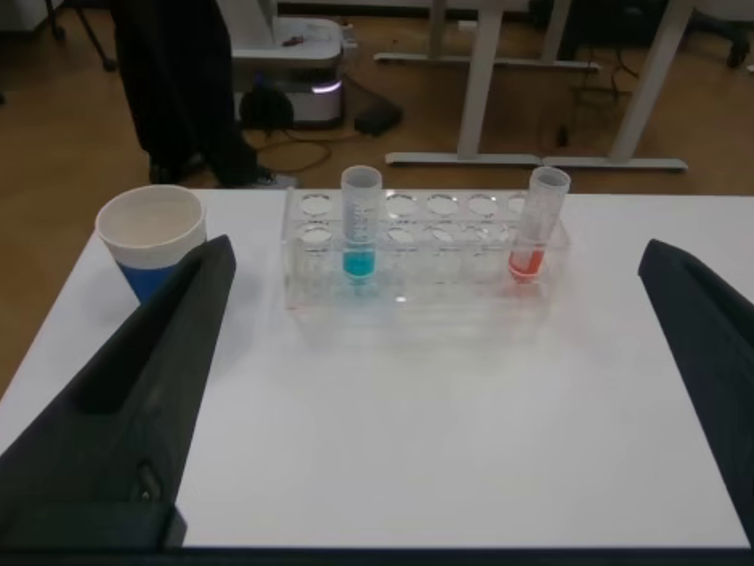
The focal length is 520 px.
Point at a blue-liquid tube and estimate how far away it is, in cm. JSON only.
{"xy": [361, 178], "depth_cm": 39.2}
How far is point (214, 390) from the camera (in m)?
0.386
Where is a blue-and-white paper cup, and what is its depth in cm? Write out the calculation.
Pixel: (151, 222)
Opposite edges: (117, 261), (187, 191)
Apparent size = √((187 − 117)² + (261 − 191)²) = 99 px
True size ≈ 7.4 cm
Depth = focal length × true size / apparent size = 520 × 7.4 / 99 = 38.9 cm
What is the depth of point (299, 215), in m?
0.426
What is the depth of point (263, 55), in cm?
186.2
